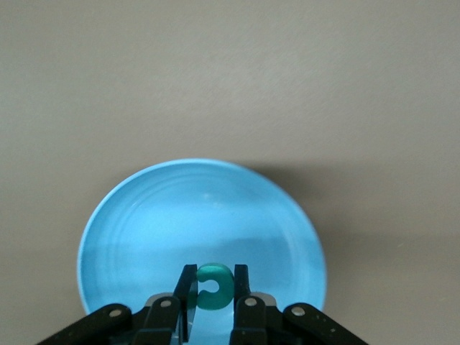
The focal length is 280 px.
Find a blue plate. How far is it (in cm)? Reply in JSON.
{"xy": [181, 212], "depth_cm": 23.3}
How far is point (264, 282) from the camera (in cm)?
23.8
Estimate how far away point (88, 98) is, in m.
0.226
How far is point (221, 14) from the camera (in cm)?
21.1
